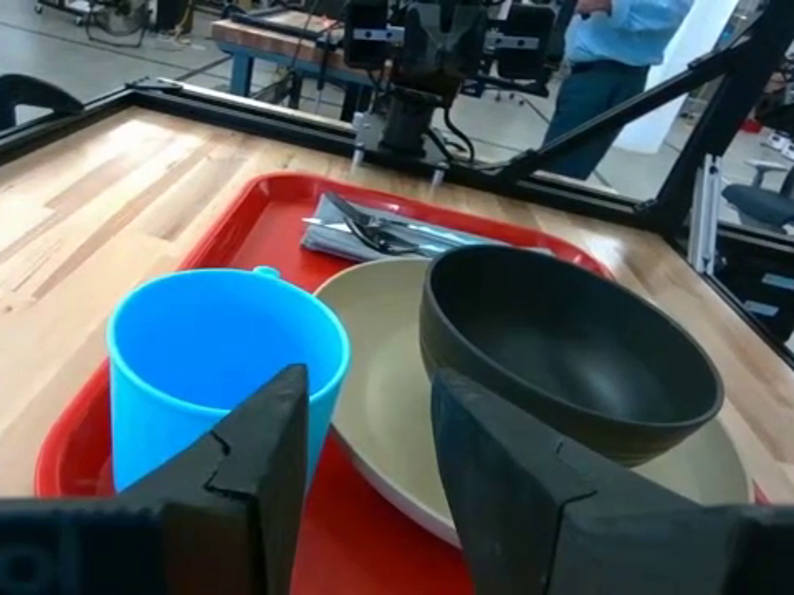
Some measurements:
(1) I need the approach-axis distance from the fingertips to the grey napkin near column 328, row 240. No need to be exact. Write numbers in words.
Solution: Three hundred sixty-one millimetres.
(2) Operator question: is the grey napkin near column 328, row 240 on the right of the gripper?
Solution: No.
